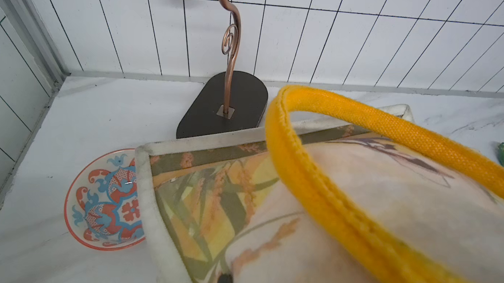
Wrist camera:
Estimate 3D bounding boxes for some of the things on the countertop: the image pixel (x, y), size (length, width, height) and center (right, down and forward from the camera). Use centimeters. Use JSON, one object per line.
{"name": "patterned plate", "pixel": [102, 211], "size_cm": [10.9, 7.2, 4.9], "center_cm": [-17.7, 7.4, 29.0]}

